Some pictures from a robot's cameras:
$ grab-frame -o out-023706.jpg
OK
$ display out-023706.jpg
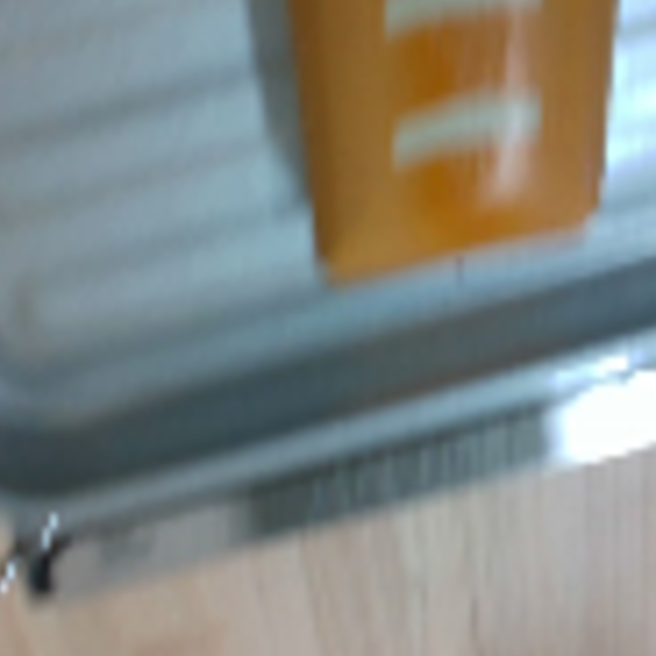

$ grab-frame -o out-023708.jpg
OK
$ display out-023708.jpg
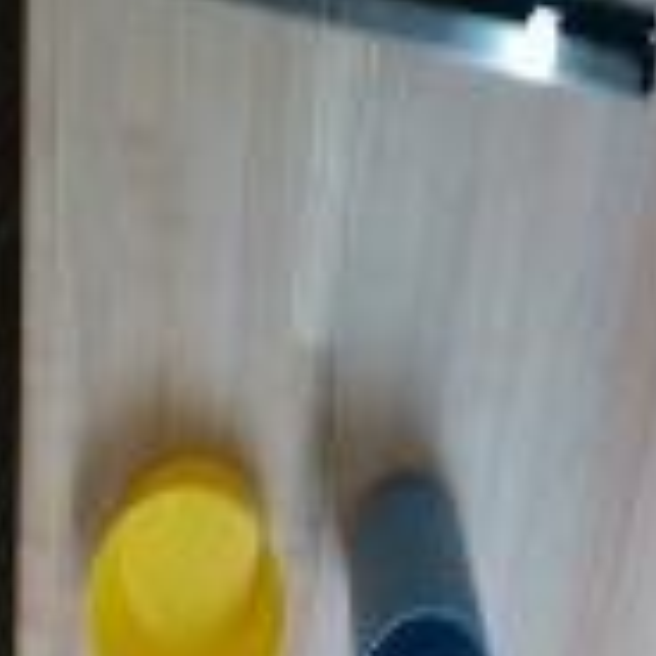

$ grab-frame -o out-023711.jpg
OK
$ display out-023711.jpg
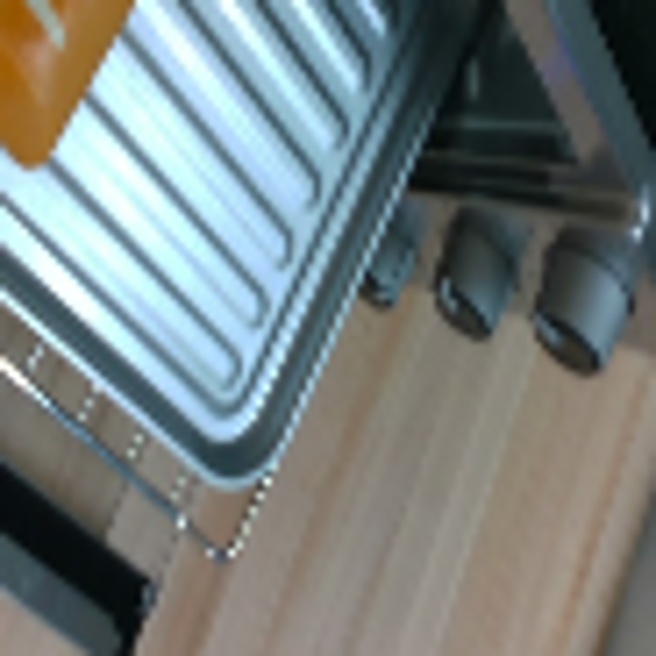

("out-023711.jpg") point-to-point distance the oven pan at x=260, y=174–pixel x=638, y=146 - 145 mm
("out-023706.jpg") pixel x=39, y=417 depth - 180 mm
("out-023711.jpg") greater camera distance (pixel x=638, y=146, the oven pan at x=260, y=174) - the oven pan at x=260, y=174
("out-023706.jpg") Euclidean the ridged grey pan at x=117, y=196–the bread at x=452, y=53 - 75 mm
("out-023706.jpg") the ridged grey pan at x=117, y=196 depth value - 169 mm
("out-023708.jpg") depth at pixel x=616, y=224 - 500 mm
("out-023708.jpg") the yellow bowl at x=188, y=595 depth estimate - 553 mm
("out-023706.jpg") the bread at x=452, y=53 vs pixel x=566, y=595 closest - the bread at x=452, y=53
